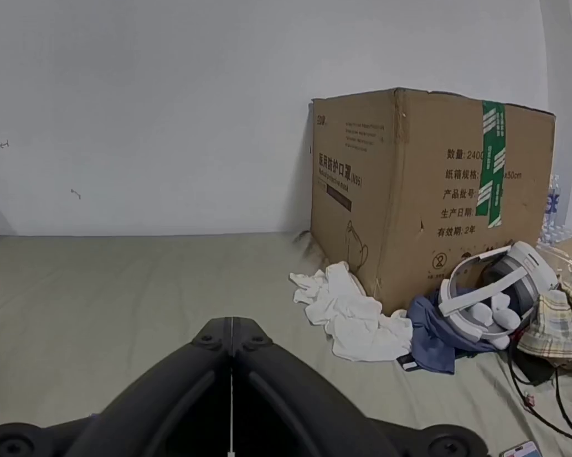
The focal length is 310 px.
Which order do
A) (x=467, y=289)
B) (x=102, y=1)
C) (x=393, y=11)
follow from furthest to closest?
(x=393, y=11), (x=102, y=1), (x=467, y=289)

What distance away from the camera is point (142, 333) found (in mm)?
589

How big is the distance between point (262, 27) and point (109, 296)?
39.42 inches

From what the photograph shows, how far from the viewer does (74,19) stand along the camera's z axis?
0.797 meters

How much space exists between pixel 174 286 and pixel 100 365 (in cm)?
32.9

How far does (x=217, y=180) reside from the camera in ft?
3.702

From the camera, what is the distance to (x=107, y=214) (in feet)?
3.561

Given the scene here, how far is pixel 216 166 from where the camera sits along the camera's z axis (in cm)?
111.0

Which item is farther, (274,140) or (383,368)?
(274,140)

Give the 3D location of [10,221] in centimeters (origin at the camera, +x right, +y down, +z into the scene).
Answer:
(-117.0, 0.5, 100.0)

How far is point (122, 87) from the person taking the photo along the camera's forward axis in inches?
36.92

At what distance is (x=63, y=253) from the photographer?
0.897 meters

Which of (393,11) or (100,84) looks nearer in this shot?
(100,84)

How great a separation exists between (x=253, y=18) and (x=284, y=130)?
1.414 ft

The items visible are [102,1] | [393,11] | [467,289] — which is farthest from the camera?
[393,11]

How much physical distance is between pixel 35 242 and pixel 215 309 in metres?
0.842

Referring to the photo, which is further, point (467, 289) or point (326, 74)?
point (326, 74)

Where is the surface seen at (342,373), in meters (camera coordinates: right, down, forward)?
(0.108, 0.261, 0.532)

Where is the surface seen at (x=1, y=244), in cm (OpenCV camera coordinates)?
(-109.9, 9.9, 88.8)

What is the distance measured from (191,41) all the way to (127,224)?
2.413 feet

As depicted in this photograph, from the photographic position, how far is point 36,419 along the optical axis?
1.079 feet

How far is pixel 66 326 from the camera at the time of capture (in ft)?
1.831

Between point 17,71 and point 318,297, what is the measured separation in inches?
53.09
